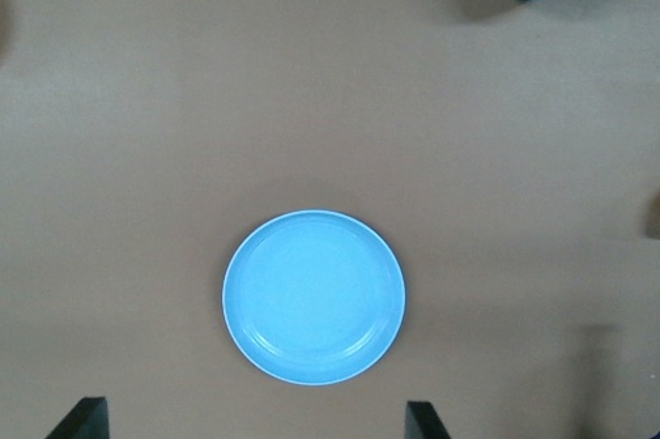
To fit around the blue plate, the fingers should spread two hundred millimetres.
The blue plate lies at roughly five hundred sixty-six millimetres from the camera.
